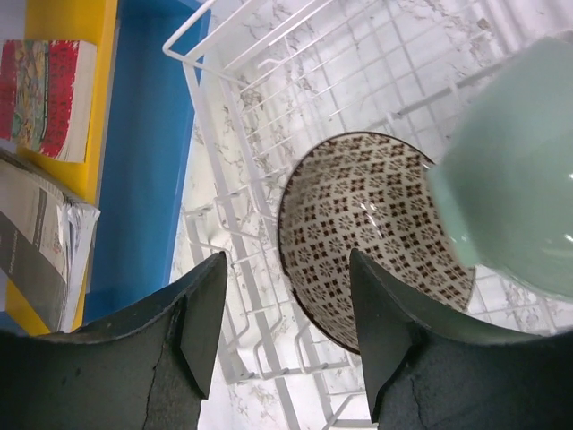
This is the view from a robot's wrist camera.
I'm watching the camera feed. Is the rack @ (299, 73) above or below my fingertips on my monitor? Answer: above
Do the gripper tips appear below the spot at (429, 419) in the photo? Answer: no
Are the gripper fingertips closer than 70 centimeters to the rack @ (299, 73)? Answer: yes
